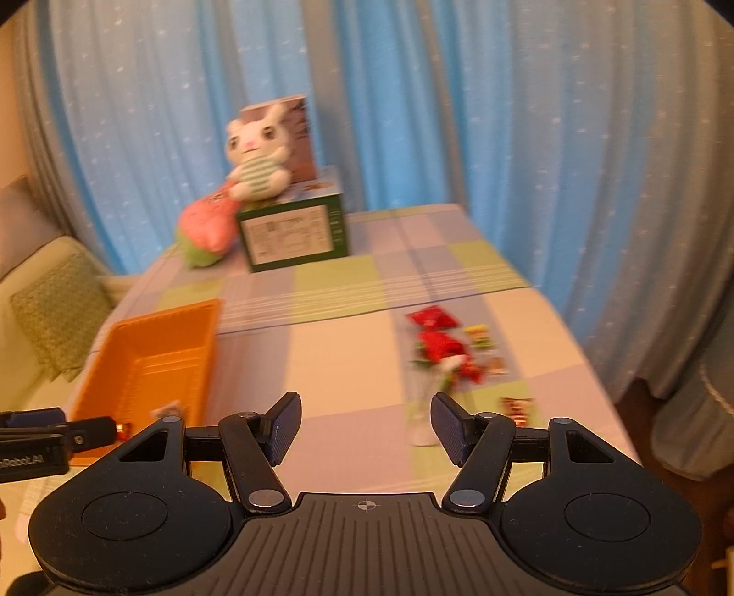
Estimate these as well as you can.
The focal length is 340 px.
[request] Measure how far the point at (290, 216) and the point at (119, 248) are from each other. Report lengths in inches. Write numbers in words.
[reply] forty-five inches
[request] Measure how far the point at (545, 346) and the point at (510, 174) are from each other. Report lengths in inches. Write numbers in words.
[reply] twenty-four inches
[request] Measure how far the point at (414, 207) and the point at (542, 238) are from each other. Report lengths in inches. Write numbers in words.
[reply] fifteen inches
